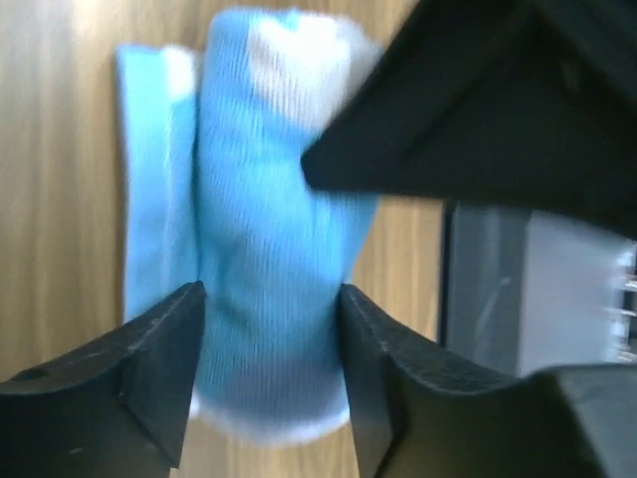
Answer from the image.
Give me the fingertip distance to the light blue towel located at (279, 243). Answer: 25 millimeters
